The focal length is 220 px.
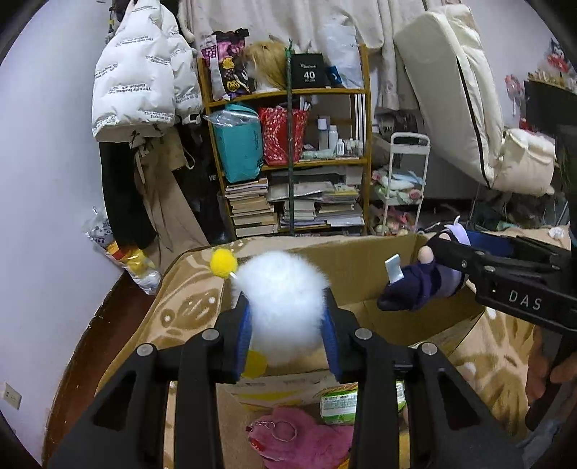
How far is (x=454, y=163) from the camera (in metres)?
0.757

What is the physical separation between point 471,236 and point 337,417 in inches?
7.92

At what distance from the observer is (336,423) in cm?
14.2

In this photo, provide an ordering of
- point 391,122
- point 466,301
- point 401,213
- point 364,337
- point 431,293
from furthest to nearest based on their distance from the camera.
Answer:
1. point 401,213
2. point 391,122
3. point 466,301
4. point 431,293
5. point 364,337

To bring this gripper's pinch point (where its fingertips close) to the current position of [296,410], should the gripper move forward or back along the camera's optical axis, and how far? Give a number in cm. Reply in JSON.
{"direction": "forward", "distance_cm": 4.0}

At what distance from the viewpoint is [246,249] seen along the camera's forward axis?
47.5 centimetres

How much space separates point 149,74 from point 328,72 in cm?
71.5

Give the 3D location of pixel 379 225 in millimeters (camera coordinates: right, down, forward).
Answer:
(471, -47, 1046)

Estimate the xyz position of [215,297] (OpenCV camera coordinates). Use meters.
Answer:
(-0.120, 0.107, 0.357)

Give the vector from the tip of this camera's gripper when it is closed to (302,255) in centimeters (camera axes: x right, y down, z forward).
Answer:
(1.9, -1.1, 12.6)

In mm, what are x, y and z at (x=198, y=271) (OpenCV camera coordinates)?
(-176, 75, 427)

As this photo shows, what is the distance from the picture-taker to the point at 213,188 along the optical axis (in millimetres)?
1030

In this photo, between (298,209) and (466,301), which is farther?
(298,209)

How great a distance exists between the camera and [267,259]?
12.1 centimetres

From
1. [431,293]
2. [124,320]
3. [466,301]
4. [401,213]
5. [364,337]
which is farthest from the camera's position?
[401,213]

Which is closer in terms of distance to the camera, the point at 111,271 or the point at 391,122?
the point at 391,122

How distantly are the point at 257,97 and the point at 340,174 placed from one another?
1.770ft

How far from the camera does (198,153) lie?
0.985 metres

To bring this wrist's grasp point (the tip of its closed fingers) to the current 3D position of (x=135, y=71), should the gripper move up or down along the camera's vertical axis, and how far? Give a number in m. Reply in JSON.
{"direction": "up", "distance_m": 0.519}

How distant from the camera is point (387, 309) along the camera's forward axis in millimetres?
154

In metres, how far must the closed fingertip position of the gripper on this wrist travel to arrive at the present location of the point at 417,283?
0.095

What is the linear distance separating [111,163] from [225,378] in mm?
911

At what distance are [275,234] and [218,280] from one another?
2.370 feet

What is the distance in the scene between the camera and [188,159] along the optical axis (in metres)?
0.937

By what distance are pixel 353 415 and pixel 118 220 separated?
3.108 feet

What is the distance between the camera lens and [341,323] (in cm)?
8.5

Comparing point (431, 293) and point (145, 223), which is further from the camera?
point (145, 223)
